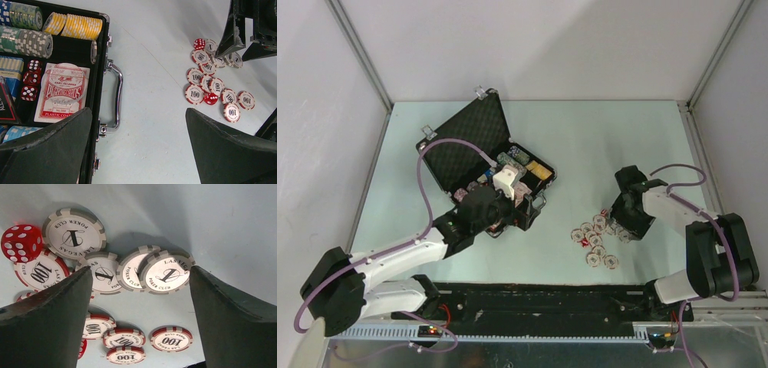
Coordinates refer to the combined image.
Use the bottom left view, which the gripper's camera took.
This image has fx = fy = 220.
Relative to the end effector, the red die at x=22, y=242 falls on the left.
